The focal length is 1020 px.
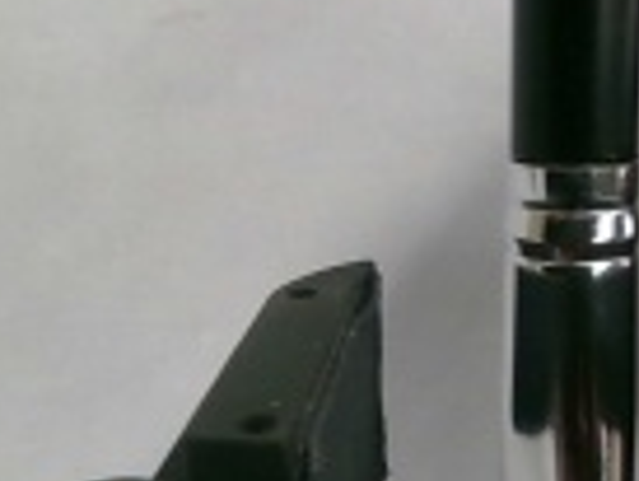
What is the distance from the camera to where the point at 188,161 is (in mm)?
226

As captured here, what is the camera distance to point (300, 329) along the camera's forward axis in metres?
0.098

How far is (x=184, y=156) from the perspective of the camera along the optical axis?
225 millimetres

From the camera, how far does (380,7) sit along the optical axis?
0.944 ft

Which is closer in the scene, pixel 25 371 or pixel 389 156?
pixel 25 371

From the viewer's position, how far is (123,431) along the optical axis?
0.183m

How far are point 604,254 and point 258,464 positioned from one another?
0.143 feet

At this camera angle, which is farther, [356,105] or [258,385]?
[356,105]

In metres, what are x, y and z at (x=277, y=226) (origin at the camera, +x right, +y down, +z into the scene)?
(-0.008, -0.003, 0.227)

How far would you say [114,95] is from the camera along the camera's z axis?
0.226 metres

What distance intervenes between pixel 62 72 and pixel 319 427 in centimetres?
15.8

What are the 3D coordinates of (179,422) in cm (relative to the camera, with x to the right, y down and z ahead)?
(-2.5, 3.3, 18.9)

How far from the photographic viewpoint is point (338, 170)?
24.5cm

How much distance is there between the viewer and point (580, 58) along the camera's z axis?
0.319ft

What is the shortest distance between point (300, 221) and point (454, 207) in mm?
47

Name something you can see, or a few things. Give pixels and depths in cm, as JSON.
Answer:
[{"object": "makeup brush", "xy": [576, 431], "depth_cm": 10.3}]

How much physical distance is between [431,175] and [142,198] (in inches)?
3.08
